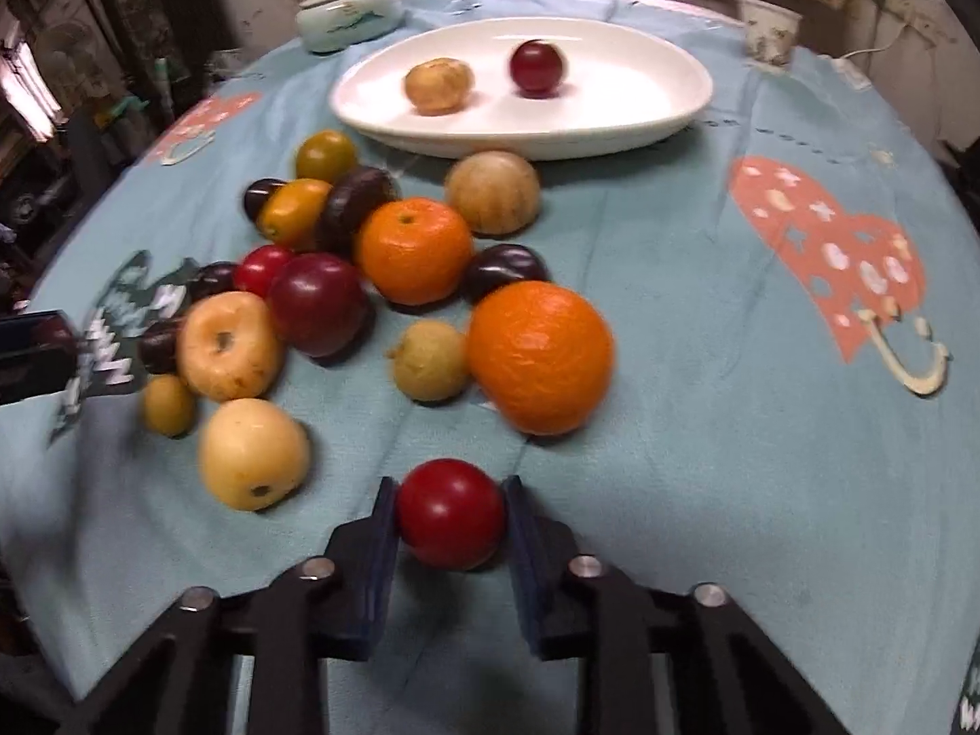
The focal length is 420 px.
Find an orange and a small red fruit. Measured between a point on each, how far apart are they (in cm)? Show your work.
Orange: pixel (539, 346), depth ≈ 10.5 cm
Small red fruit: pixel (449, 505), depth ≈ 10.3 cm
Gap in the image plane ≈ 4.6 cm
Depth gap = 10.5 - 10.3 = 0.2 cm
Total distance = √(gap in the image plane² + depth gap²) = √(4.6² + 0.2²) = 4.6 cm
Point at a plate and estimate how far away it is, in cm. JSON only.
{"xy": [630, 88], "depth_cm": 22.2}
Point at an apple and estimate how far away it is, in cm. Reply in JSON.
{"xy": [317, 296], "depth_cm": 14.0}
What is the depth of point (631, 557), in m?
0.11
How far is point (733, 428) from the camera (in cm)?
12.2
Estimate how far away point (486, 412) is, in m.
0.14
